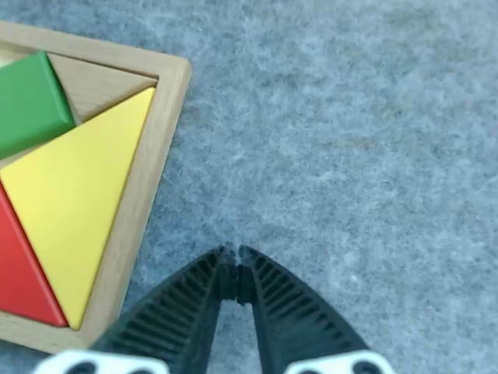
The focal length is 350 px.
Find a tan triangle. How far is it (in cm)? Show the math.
Pixel: (94, 87)
Edge pixels: (90, 117), (102, 66)
Size in pixels = √((102 − 90)² + (117 − 66)²) = 52 px
Physical size ≈ 2.2 cm
Distance = focal length × physical size ÷ size in pixels = 350 × 2.2 ÷ 52 = 14.8 cm
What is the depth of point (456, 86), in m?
0.15
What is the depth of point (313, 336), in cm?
8.3
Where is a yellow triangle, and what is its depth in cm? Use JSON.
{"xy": [64, 187], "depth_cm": 13.3}
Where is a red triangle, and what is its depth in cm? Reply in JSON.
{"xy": [26, 295], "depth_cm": 12.6}
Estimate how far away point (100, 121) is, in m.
0.14
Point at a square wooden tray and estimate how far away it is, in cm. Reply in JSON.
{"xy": [168, 69], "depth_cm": 14.3}
